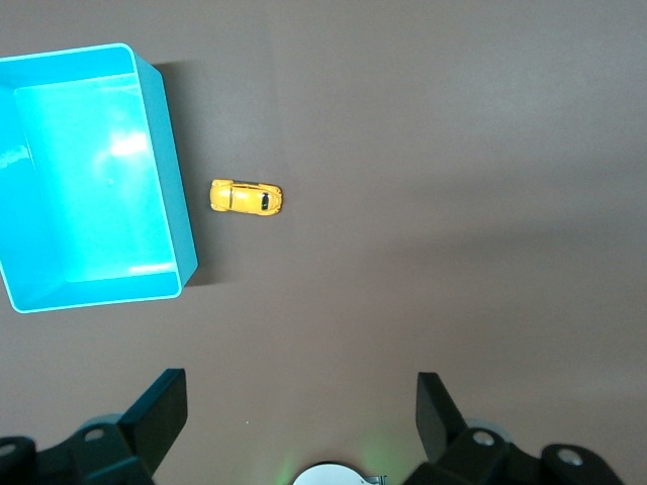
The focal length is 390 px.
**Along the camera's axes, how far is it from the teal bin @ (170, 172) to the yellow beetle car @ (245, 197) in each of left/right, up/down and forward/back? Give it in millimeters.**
97 to the right, 31 down, 31 forward

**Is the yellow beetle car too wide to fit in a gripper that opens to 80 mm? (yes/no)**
No.

